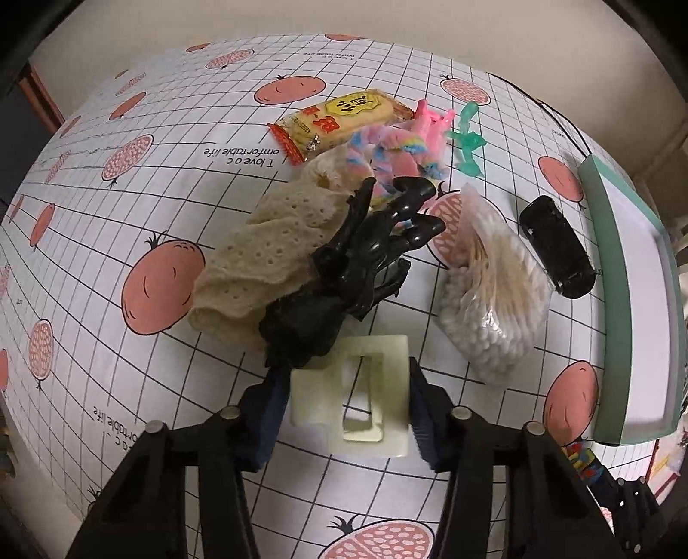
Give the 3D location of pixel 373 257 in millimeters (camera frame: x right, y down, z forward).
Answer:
(12, -14, 101)

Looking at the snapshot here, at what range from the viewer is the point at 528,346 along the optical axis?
0.11 meters

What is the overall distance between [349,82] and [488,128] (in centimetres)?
14.1

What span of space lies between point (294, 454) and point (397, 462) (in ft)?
0.17

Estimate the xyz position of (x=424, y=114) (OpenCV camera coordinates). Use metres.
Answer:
(0.059, -0.130, 0.154)

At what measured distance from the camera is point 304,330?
92mm

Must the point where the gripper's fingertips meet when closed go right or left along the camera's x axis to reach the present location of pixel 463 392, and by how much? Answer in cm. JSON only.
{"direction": "right", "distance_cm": 6.4}

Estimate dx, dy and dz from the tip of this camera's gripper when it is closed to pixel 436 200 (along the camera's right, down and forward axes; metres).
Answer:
(0.060, -0.093, 0.023)

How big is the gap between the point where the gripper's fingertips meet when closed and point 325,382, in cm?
3.2

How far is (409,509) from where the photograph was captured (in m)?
0.10

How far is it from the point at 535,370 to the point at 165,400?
21.8cm

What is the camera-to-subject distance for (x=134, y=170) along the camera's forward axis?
162 mm

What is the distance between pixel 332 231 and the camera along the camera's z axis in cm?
10.5

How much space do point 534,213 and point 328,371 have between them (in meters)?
0.16

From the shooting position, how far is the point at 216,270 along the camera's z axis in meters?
0.10

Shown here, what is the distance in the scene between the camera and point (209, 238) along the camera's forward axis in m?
0.14

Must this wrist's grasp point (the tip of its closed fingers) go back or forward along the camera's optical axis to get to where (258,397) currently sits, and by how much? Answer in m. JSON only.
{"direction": "back", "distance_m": 0.046}

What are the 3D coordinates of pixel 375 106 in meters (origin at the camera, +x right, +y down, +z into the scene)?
(0.023, -0.128, 0.149)

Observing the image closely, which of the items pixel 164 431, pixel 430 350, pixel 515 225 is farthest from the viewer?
pixel 515 225

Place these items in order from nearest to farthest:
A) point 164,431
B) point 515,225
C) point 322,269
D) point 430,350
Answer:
point 164,431 < point 322,269 < point 430,350 < point 515,225

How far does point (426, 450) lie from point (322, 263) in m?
0.07

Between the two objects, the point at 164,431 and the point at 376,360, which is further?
the point at 376,360

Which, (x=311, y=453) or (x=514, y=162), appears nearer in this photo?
(x=311, y=453)

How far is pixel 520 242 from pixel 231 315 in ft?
0.48

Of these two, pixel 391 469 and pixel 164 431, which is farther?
pixel 391 469

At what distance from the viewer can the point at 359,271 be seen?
0.10 meters

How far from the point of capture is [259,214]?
4.18 inches
